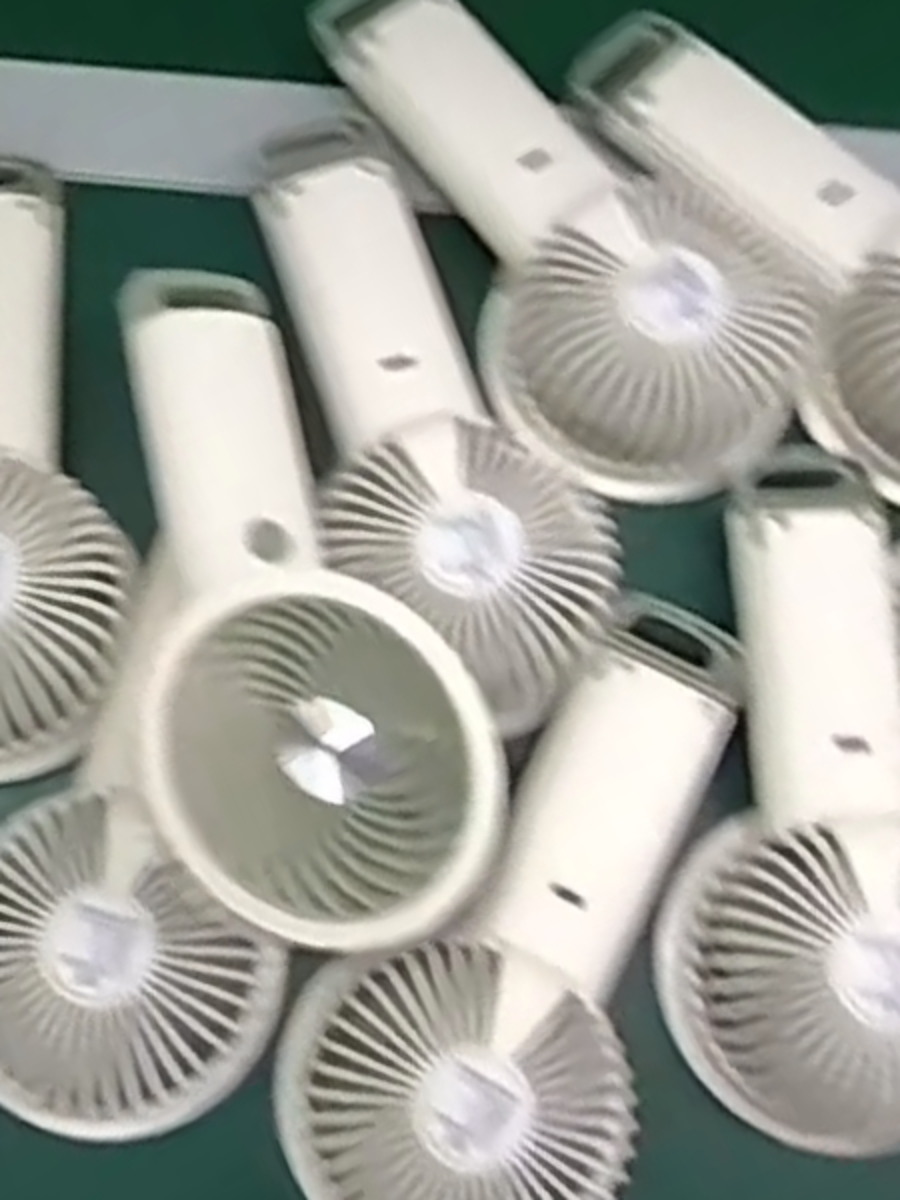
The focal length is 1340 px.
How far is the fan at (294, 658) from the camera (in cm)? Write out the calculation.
Opposite edges: (130, 282), (467, 901)
True size ~ 17.6 cm
Size in the image = sqrt((467 - 130)**2 + (901 - 282)**2) = 705 px
Distance = focal length * true size / size in the image = 1340 * 17.6 / 705 = 33.5 cm
